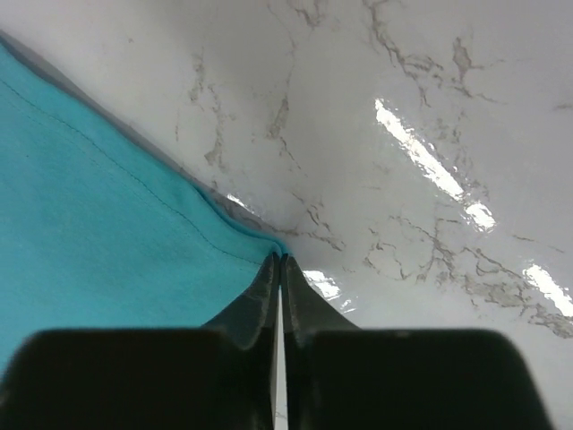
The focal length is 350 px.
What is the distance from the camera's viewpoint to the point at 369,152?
0.13 metres

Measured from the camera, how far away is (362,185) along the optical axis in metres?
0.14

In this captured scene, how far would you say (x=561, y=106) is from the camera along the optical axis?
4.69 inches

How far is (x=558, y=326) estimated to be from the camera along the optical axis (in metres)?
0.15

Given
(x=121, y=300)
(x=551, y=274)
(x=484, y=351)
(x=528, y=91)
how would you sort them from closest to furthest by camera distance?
(x=484, y=351) → (x=528, y=91) → (x=551, y=274) → (x=121, y=300)

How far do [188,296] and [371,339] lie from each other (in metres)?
0.14

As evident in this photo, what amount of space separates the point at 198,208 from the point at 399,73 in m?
0.09

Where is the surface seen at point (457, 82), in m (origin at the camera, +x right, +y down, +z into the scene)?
(0.060, -0.046, 0.121)

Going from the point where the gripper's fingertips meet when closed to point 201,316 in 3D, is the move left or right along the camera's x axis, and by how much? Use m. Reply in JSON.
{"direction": "left", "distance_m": 0.038}

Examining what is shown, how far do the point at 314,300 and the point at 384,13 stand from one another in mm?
96

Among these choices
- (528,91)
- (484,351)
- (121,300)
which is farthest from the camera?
(121,300)

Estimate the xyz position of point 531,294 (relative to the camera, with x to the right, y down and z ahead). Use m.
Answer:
(0.103, 0.033, 0.145)

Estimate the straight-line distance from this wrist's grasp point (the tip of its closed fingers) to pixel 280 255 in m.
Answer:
0.004

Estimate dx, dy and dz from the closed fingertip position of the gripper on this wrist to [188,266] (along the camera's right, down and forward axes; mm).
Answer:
(-42, 2, 9)

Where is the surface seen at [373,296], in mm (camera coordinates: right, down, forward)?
(39, 36, 154)

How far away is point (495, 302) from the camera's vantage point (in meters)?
0.15

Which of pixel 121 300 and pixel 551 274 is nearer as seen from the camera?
pixel 551 274

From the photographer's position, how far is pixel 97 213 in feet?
0.50

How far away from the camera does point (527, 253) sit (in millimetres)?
139

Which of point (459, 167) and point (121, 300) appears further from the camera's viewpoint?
point (121, 300)

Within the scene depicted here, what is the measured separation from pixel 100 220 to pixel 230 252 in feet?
0.20

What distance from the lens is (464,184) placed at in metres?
0.13

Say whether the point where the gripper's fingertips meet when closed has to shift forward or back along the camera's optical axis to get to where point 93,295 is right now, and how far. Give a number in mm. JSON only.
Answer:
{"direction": "forward", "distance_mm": 22}

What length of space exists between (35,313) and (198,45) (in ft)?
0.52

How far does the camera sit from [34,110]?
0.14 m

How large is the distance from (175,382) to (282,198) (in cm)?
11.5
